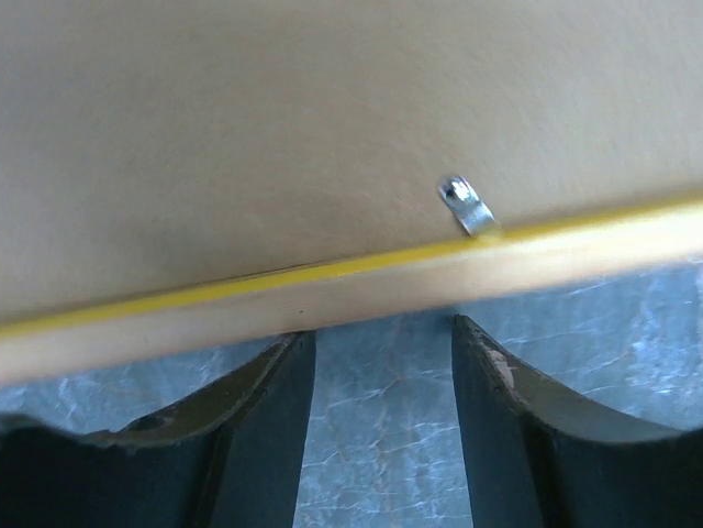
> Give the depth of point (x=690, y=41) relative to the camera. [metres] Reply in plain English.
Point (x=690, y=41) is at a depth of 0.116 m.
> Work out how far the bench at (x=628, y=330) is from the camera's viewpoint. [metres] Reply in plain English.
The camera is separated from the bench at (x=628, y=330) by 0.149 m.
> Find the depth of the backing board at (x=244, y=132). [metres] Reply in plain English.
The camera is separated from the backing board at (x=244, y=132) by 0.131 m.
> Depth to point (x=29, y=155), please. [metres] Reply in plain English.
From the viewpoint of this photo, point (x=29, y=155) is 0.139 m away.
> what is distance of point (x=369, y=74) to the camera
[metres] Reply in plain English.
From the lens, point (x=369, y=74) is about 0.124 m away.
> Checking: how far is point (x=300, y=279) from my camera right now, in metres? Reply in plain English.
Measured from the camera, point (x=300, y=279) is 0.143 m away.
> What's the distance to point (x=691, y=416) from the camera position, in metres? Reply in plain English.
The camera is separated from point (x=691, y=416) by 0.165 m.
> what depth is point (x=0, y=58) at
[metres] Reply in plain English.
Point (x=0, y=58) is at a depth of 0.130 m.
